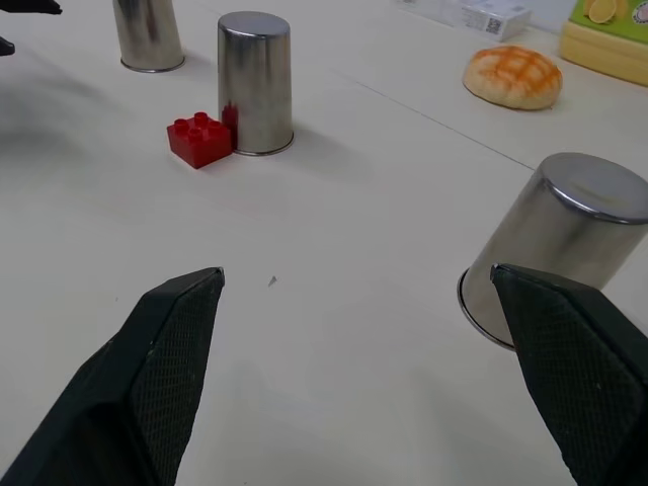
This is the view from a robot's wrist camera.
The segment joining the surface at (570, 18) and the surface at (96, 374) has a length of 61.7 centimetres.
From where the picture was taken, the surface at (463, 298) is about 20.9 centimetres away.
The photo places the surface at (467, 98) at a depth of 38.9 centimetres.
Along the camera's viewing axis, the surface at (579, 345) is 6.9 centimetres out.
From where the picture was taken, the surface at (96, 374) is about 6.0 centimetres away.
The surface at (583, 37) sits 47.8 centimetres from the camera.
